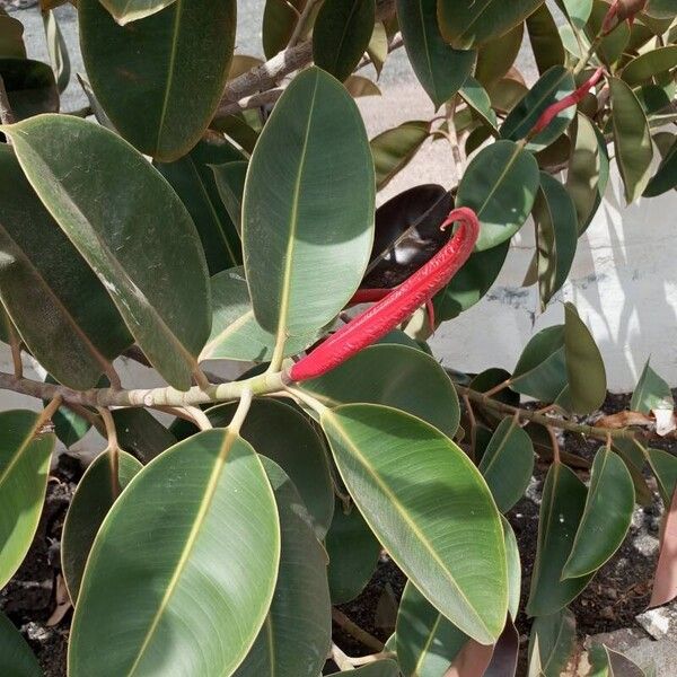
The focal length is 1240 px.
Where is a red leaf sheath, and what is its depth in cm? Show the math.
Position in the image: (395, 301)
Opposite edges: (293, 380), (478, 227)
Apparent size = √((478 - 293)² + (380 - 227)²) = 240 px
Physical size ≈ 11.6 cm
Distance = focal length × physical size / apparent size = 1240 × 11.6 / 240 = 59.9 cm
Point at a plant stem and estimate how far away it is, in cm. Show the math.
Position in the image: (542, 418)
Opposite edges: (454, 386), (634, 438)
Apparent size = √((634 - 454)² + (438 - 386)²) = 187 px
Physical size ≈ 17.6 cm
Distance = focal length × physical size / apparent size = 1240 × 17.6 / 187 = 116.7 cm
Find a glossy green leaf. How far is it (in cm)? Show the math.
Position in the image: (304, 198)
Opposite edges: (295, 335), (322, 71)
Apparent size = √((322 - 295)² + (335 - 71)²) = 265 px
Physical size ≈ 15.9 cm
Distance = focal length × physical size / apparent size = 1240 × 15.9 / 265 = 74.4 cm
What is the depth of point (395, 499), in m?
0.702
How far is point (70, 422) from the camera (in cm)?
101.7
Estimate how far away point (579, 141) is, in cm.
122.3
